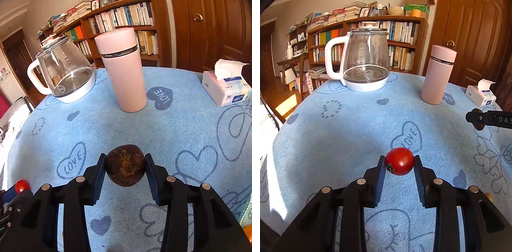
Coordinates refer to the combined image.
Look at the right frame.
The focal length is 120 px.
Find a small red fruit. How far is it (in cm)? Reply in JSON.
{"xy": [399, 161], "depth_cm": 10.7}
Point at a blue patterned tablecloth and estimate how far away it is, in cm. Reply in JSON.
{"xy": [342, 136], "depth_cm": 20.5}
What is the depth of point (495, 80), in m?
0.874
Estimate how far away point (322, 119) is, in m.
0.220
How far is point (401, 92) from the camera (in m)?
0.350
